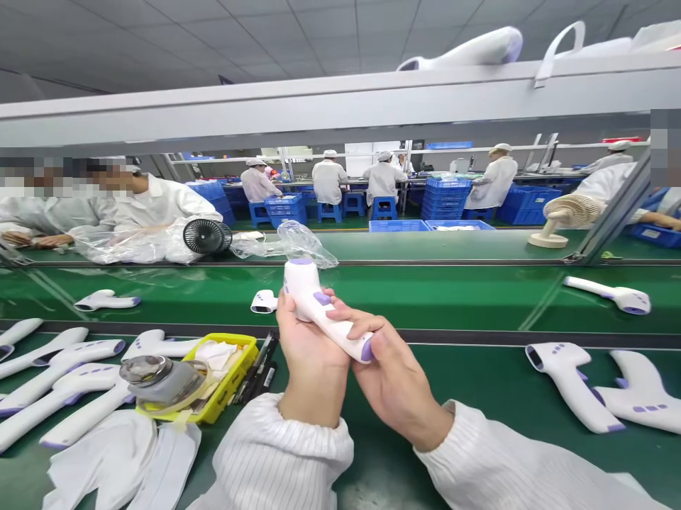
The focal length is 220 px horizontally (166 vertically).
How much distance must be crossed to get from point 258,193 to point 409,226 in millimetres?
2597

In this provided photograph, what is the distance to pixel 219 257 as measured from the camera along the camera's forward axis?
942 mm

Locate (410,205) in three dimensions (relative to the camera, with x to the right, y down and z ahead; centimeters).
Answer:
(144.8, -134.9, 454.4)

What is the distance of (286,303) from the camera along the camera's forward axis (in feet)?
0.809

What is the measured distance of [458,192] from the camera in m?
3.063

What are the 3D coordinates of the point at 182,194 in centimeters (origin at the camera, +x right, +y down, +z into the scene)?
(-85.2, -43.5, 123.0)

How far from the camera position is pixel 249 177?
3.244 m

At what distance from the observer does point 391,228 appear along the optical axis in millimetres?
1850

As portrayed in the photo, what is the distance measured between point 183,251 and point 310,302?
78.1cm

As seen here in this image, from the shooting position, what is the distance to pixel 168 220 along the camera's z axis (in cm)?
130.1

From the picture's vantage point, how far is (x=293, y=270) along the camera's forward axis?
0.250 m

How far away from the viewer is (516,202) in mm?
3381

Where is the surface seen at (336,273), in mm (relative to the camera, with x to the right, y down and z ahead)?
(-13, 83, 750)

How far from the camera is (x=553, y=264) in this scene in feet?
2.323
